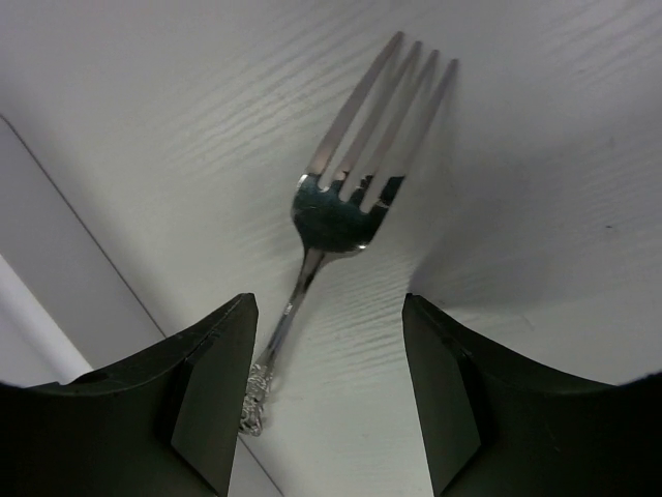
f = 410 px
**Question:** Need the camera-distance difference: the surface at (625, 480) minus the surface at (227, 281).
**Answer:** Around -13.5 centimeters, I think.

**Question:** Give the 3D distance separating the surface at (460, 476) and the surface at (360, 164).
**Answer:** The distance is about 9.2 centimeters.

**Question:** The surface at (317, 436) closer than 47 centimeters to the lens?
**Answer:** yes

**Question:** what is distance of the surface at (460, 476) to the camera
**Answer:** 8.2 centimeters, roughly.

